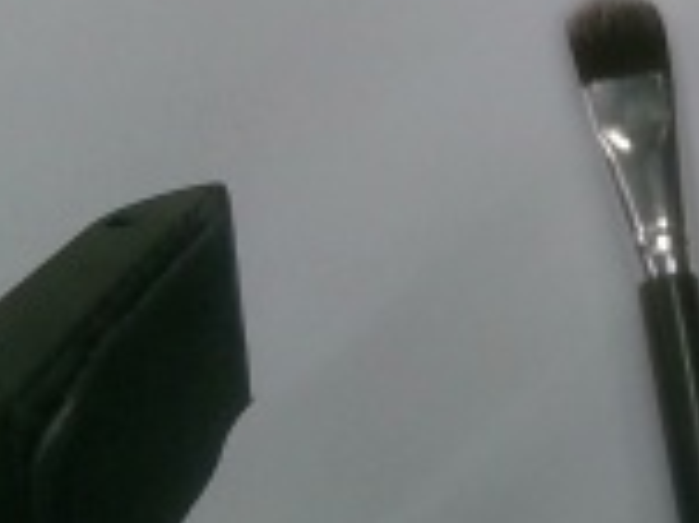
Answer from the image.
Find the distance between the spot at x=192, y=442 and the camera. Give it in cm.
9.2 centimeters
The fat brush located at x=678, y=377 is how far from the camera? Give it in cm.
17.3 centimeters
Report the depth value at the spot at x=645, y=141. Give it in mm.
195 millimeters
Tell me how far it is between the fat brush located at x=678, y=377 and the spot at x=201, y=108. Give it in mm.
114 millimeters
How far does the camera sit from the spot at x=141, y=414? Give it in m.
0.082 meters
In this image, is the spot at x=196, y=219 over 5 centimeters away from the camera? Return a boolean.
True
